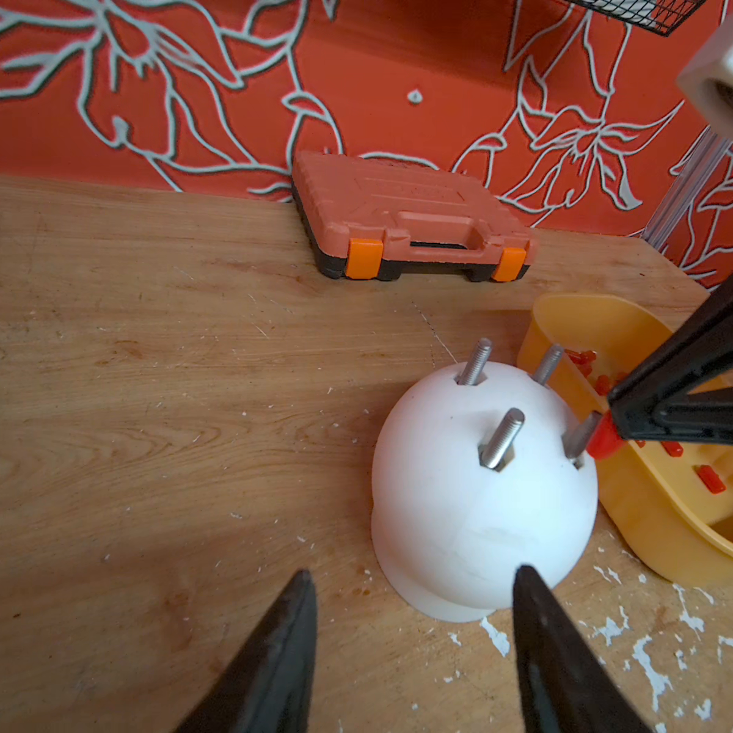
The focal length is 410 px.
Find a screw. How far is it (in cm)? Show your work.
Position in the image: (507, 431)
Opposite edges: (485, 466), (517, 408)
Apparent size = √((517 − 485)² + (466 − 408)²) = 66 px
Actual size ≈ 2.7 cm
Distance = focal length × actual size / apparent size = 410 × 2.7 / 66 = 16.8 cm
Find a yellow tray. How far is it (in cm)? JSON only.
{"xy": [702, 536], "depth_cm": 23.7}
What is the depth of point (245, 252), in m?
0.416
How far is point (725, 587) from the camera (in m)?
0.291
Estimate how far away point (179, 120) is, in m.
0.447
